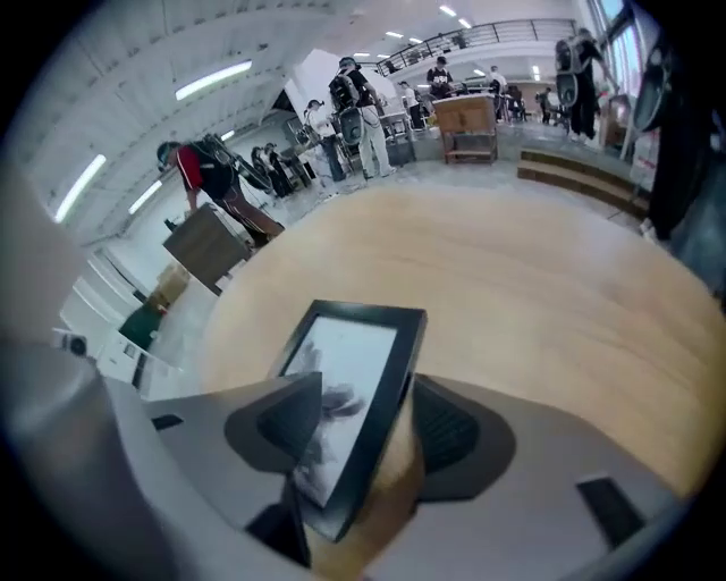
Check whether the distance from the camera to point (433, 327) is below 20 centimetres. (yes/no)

yes

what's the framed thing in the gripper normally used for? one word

Display

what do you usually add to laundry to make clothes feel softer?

Fabric softener

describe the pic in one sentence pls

A gripper holds a dark-framed picture over a round wooden table, with several people working in a large bright room behind it.

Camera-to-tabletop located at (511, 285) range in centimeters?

11.9 centimetres

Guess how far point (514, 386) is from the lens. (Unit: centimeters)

7.8 centimetres

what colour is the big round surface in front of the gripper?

It's a light wood tan.

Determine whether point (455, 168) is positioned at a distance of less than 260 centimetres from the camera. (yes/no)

yes

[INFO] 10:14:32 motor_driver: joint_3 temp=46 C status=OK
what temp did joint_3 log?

46 C

